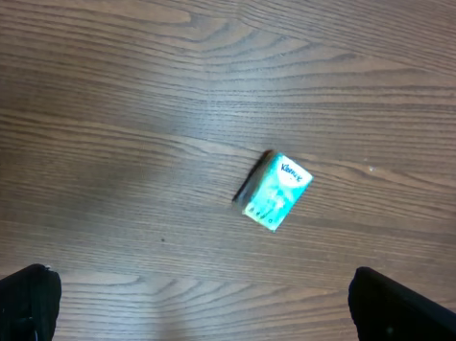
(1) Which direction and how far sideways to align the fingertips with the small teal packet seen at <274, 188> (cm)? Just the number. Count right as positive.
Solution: 7.5
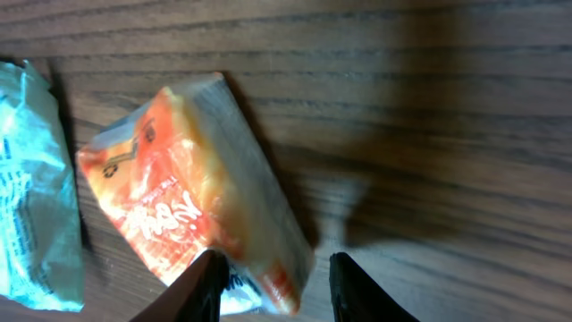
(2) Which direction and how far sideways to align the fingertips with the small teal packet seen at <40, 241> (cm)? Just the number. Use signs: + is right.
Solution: -11.2
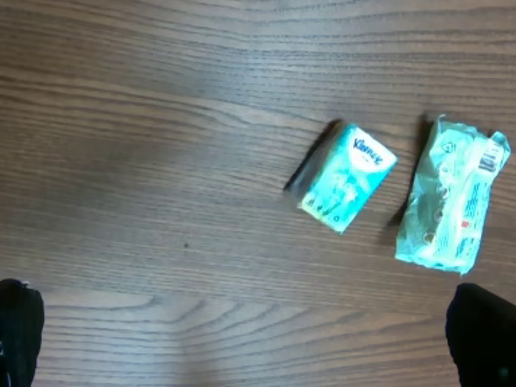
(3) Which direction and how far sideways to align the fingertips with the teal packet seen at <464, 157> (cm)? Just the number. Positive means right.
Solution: 17.6
